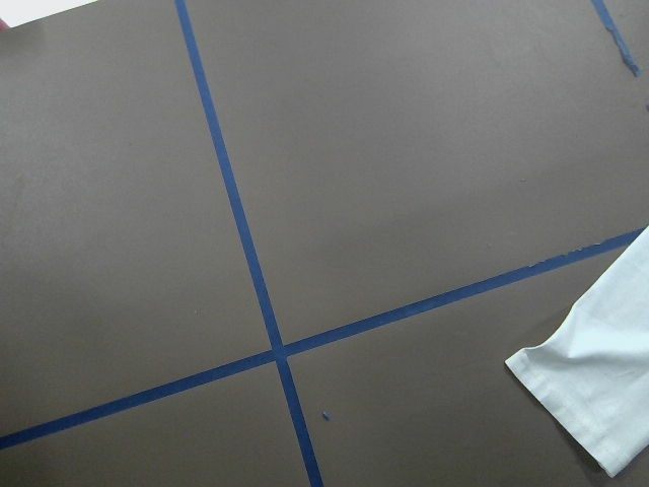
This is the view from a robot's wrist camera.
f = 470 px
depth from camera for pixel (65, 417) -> 400 mm
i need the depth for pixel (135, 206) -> 439 mm
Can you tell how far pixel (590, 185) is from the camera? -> 431 mm
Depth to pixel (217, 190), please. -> 441 mm
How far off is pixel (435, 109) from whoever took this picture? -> 451 mm
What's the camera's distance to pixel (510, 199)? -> 430 mm
